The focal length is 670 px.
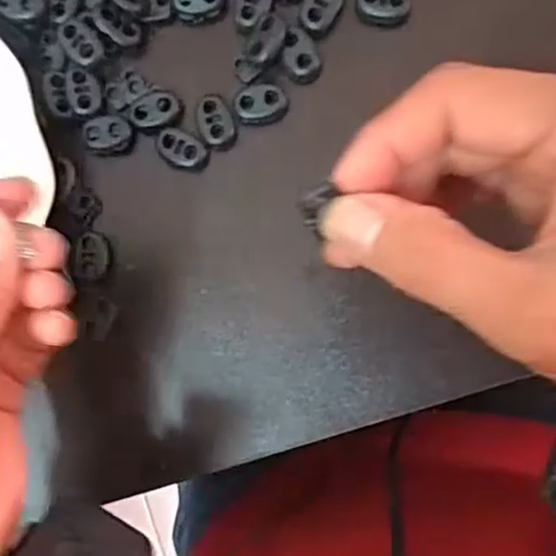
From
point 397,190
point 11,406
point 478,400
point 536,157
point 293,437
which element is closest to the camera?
point 536,157

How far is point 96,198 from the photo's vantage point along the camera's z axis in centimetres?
28.6

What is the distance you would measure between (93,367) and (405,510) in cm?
14.3

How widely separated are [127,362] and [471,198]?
0.154 metres

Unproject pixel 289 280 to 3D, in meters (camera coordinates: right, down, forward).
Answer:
(0.005, 0.001, 0.281)

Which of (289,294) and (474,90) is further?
(289,294)

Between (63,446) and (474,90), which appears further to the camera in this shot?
(63,446)

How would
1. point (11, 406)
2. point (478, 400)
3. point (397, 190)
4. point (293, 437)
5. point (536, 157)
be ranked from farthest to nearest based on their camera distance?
point (478, 400) > point (293, 437) > point (11, 406) > point (397, 190) > point (536, 157)

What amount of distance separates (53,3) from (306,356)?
0.179 metres

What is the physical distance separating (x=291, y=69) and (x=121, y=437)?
6.60 inches

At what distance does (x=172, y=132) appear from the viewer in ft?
0.922

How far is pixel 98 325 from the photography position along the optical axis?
284 millimetres

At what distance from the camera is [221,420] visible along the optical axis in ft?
0.922

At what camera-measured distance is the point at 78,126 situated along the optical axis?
0.934ft

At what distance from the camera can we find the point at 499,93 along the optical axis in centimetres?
16.8

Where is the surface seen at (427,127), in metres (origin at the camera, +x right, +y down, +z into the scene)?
(0.038, -0.038, 0.176)

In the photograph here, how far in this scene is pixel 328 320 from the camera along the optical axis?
0.909 ft

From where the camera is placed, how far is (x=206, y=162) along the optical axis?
0.285m

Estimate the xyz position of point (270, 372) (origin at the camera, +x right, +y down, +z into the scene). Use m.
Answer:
(-0.003, 0.040, 0.281)

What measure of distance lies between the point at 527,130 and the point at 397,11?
13.2 cm

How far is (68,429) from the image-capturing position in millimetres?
282

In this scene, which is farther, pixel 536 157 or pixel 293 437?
pixel 293 437
